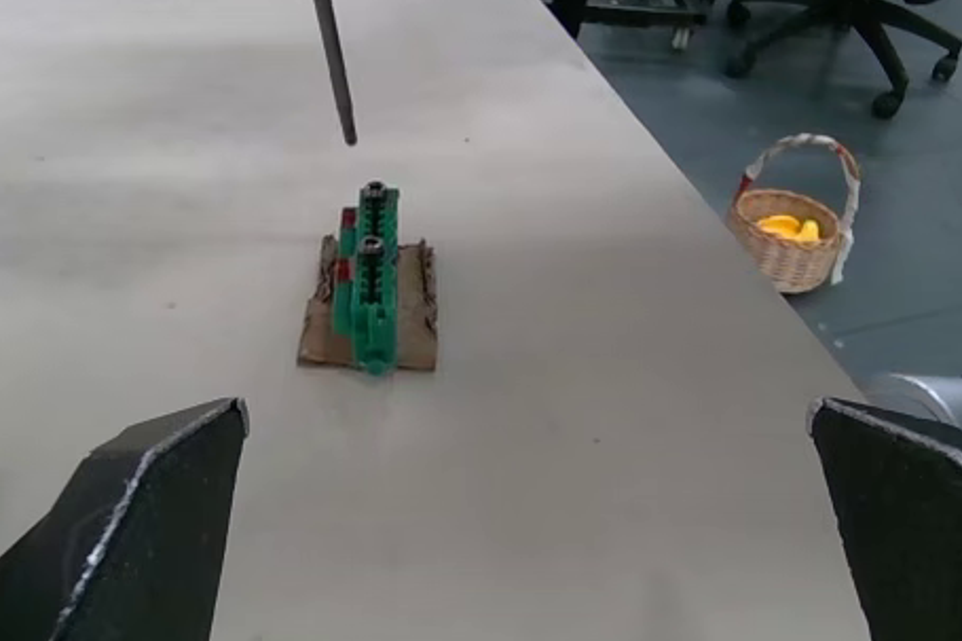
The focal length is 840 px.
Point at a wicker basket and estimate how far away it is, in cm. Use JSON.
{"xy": [796, 265], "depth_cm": 130.4}
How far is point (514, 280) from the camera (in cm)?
18.5
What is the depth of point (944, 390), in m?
0.325
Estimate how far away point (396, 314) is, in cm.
16.4
